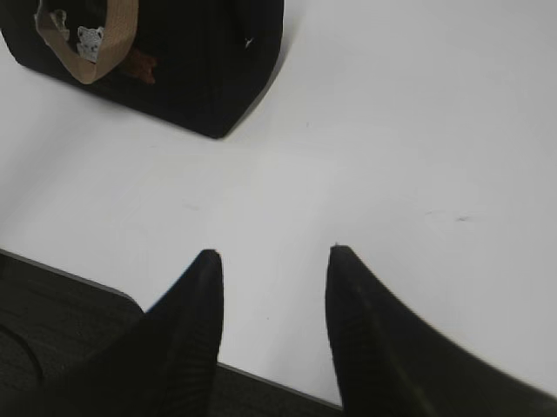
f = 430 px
Query: Between pixel (379, 41) and the bag at (201, 61), which is nearer the lens?
Result: The bag at (201, 61).
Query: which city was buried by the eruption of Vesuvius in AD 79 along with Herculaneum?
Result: Pompeii was buried in that eruption.
Query: Where along the depth axis is pixel (324, 327), counting from the camera? Round it. Say it as you would aloud.
Result: Thirteen inches.
Query: So how far away from us is pixel (189, 393) in this picture? Round it. Say it as you would aloud.
Result: Three inches.
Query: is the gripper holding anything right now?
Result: No, the fingers are open with nothing between them.
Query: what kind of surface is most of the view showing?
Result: It's a plain white, flat surface with a few small marks.
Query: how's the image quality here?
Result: A bit soft, with dark areas lacking detail.
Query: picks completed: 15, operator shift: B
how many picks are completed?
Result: 15 picks are completed.
